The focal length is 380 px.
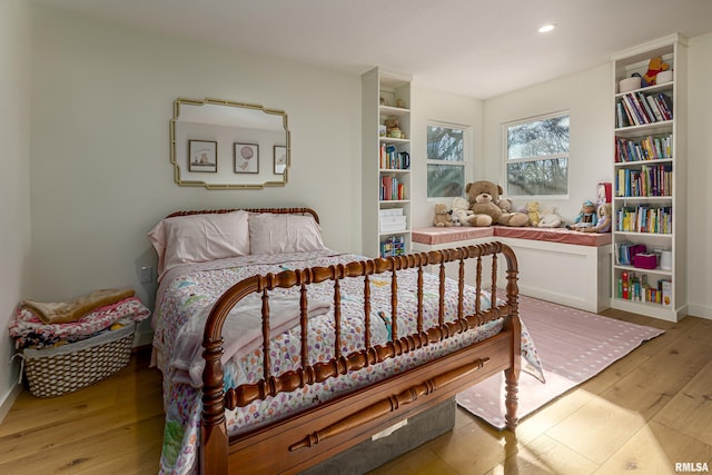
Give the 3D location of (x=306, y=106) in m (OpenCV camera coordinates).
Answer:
(-0.48, -1.28, 3.66)

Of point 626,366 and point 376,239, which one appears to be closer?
point 626,366

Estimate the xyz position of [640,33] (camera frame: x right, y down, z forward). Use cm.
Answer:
(234, -167, 310)

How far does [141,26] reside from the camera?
2.83 meters

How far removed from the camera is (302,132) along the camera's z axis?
12.0 feet

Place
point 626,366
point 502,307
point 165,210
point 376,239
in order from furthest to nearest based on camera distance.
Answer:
point 376,239
point 165,210
point 626,366
point 502,307

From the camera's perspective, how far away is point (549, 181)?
4.54 meters

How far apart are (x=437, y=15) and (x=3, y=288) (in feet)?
10.4

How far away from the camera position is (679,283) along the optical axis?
331cm

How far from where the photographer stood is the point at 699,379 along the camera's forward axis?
7.44ft

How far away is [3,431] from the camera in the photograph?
185 centimetres

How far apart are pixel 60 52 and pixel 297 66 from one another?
1822 mm

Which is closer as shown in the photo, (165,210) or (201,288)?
(201,288)

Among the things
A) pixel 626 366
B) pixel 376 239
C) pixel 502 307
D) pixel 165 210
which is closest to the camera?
pixel 502 307

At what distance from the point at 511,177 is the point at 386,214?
205 centimetres

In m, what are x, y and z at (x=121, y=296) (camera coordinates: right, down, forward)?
(-1.63, 0.41, 2.62)

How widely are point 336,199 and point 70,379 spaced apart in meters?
2.55

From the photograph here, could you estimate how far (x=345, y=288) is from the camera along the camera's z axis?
1.96m

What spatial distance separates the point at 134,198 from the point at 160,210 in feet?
0.67

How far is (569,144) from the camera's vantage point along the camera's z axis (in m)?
4.27

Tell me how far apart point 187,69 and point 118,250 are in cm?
154

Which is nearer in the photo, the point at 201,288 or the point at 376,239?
the point at 201,288

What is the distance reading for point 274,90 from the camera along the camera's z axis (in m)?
3.48
